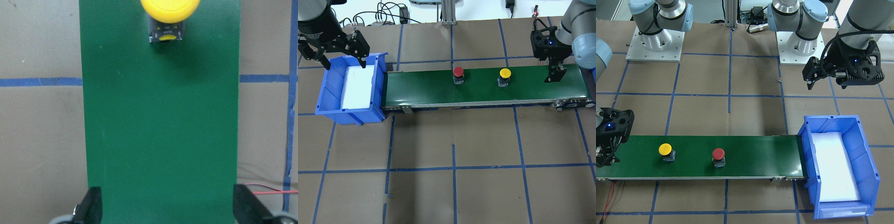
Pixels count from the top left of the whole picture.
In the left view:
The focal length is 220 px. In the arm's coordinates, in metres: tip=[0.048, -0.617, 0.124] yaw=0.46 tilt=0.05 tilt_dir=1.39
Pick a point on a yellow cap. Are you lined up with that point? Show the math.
Yellow cap: pixel (169, 7)
Where the gripper would land: (160, 166)
Gap right in the picture ≈ 0.003 m
Gap up in the picture ≈ 0.125 m
Picture right, in the arm's axes = (cos(yaw), sin(yaw)) = (cos(0.46), sin(0.46)) = (0.896, 0.444)
Picture up, in the arm's axes = (-sin(yaw), cos(yaw)) = (-0.444, 0.896)
Move = gap right × picture right + gap up × picture up = 0.003 × (0.896, 0.444) + 0.125 × (-0.444, 0.896) = (-0.053, 0.113) m
New position = tip + move = (0.048, -0.617) + (-0.053, 0.113) = (-0.005, -0.504) m
Length of the move = √((-0.053)² + 0.113²) = 0.125 m
Lined up (within 0.02 m)? 0.125 ≥ 0.02, so no
